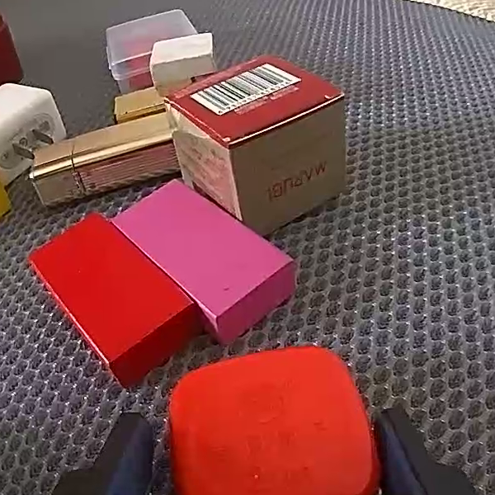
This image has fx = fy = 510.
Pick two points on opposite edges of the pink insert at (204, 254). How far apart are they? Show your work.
Actual size ≈ 3.1 cm
Opposite edges: (174, 282), (241, 222)
Size in pixels = √((241 − 174)² + (282 − 222)²) = 90 px
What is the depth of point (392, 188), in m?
0.213
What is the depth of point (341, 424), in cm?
11.0
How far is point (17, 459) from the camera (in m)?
0.147
